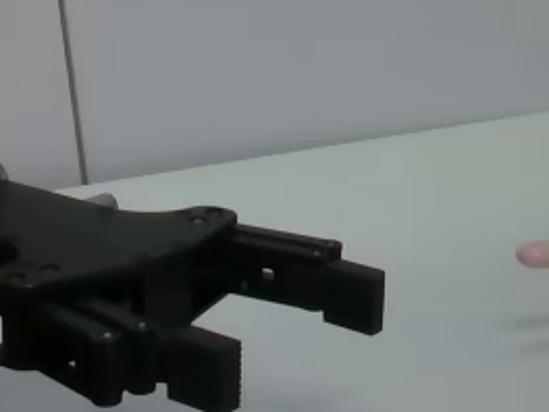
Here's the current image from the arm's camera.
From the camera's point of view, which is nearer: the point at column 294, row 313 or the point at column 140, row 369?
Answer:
The point at column 140, row 369
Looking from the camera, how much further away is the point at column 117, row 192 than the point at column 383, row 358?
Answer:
342mm
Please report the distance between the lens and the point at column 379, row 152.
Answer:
877mm
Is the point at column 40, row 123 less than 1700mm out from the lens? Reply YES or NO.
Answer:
YES
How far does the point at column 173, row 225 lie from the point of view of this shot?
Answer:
387mm
